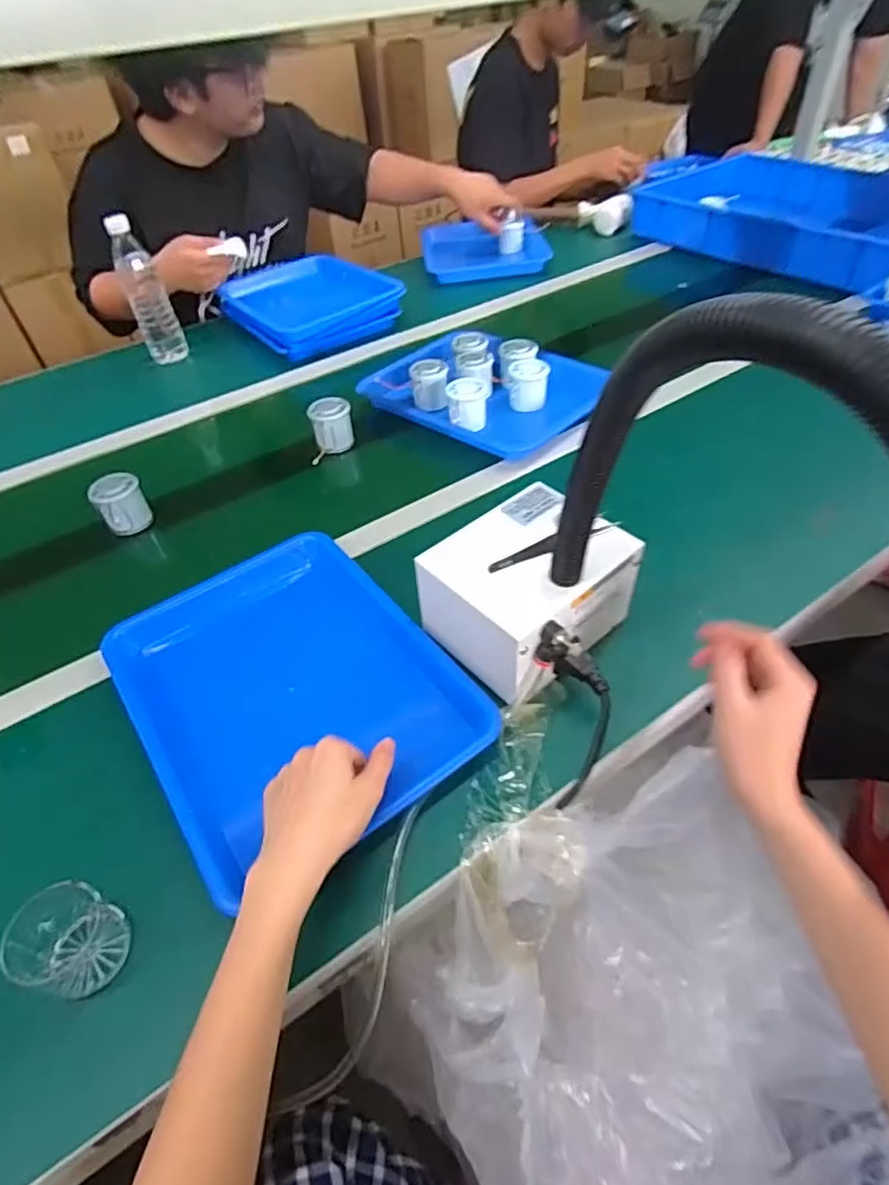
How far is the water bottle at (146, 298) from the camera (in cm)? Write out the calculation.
Opposite edges: (109, 215), (174, 364)
Physical size ≈ 27.8 cm
Apparent size = √((174 − 109)² + (364 − 215)²) = 163 px
Focal length ≈ 600 px
Depth = focal length × physical size / apparent size = 600 × 27.8 / 163 = 102.3 cm
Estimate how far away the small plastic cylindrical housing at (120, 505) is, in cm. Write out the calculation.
Opposite edges: (106, 474), (134, 536)
Physical size ≈ 8.3 cm
Apparent size = √((134 − 106)² + (536 − 474)²) = 68 px
Depth = focal length × physical size / apparent size = 600 × 8.3 / 68 = 73.2 cm
